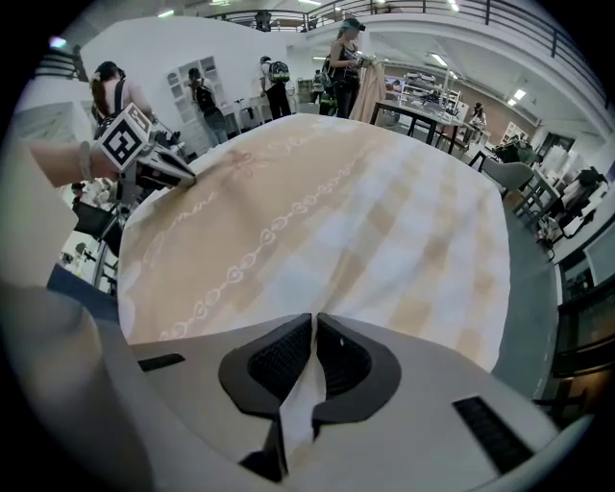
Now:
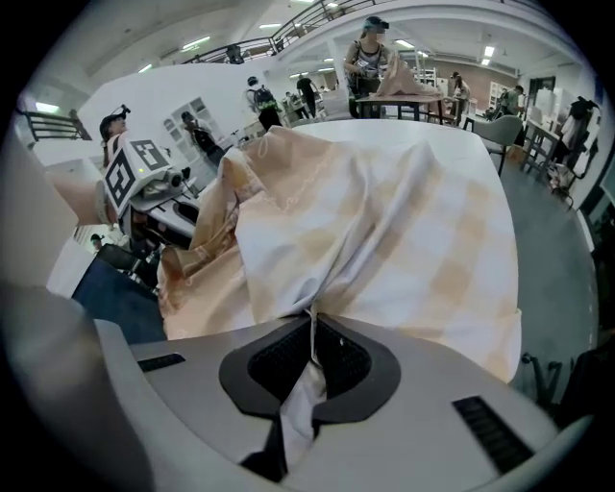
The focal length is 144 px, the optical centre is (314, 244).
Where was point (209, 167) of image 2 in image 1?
[204, 131]
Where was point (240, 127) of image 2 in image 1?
[246, 96]
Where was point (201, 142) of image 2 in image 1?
[201, 101]
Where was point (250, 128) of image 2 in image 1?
[256, 99]
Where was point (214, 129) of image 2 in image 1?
[219, 92]
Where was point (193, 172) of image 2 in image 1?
[185, 135]
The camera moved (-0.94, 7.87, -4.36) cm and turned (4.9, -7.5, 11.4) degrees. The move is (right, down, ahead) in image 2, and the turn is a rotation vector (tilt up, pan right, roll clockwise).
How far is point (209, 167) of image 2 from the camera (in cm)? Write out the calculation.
Same point in image 1: (204, 131)
Lens distortion: too large to triangulate
Estimated depth ≈ 245.3 cm
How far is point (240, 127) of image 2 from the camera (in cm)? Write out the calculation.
Same point in image 1: (246, 96)
Lens distortion: too large to triangulate
Estimated depth ≈ 264.3 cm
